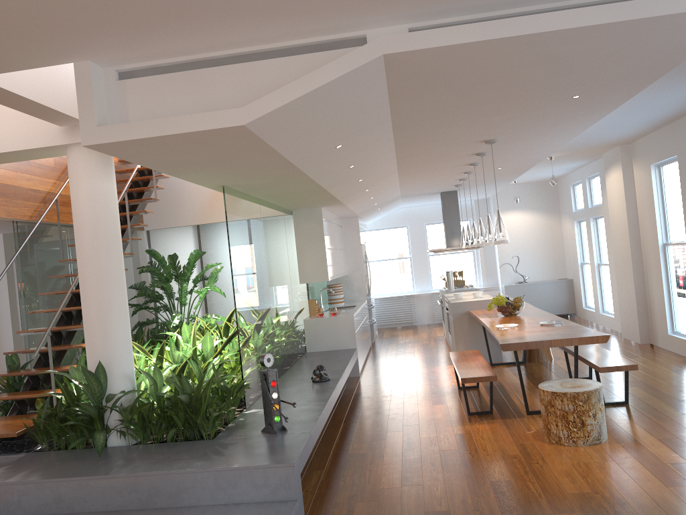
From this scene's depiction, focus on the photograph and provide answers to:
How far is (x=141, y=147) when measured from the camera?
330 cm

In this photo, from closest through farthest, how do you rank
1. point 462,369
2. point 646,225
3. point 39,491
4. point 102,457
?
point 39,491, point 102,457, point 462,369, point 646,225

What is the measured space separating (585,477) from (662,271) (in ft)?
14.9

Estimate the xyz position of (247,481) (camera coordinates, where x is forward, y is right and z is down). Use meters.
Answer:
(3.54, -0.57, 1.34)

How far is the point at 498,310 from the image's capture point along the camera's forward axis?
6829 millimetres

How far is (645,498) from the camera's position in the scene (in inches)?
134

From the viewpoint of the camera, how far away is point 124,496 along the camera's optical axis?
3.63 meters

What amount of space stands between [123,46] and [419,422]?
3959mm

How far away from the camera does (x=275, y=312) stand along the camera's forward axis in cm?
640

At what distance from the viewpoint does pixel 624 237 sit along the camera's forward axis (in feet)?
27.0

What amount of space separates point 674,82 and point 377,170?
2.82 meters

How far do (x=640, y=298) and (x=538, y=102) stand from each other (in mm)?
4863

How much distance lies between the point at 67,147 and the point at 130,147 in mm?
1421

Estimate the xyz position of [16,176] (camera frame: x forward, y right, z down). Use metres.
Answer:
(5.94, -3.27, -0.81)

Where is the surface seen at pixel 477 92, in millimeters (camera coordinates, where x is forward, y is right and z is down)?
(3855, 872, -1067)

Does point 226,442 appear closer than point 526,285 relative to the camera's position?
Yes

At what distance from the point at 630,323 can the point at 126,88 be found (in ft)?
24.7

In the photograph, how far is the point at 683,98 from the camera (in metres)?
5.53

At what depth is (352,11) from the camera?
2.83 metres

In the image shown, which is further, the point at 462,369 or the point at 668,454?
the point at 462,369

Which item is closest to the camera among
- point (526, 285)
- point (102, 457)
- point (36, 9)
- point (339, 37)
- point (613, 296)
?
point (36, 9)

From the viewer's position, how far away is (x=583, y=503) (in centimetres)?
342

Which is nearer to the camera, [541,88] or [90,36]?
[90,36]
